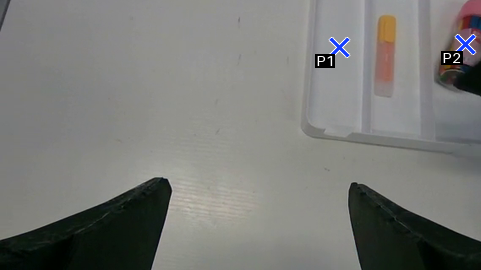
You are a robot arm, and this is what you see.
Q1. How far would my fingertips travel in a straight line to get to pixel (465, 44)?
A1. From the end effector fingertips to pixel (465, 44) it is 15.9 inches.

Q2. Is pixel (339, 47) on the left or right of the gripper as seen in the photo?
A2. Relative to the gripper, pixel (339, 47) is on the right.

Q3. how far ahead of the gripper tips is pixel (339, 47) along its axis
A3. To be level with pixel (339, 47), the gripper must still advance 12.4 inches.

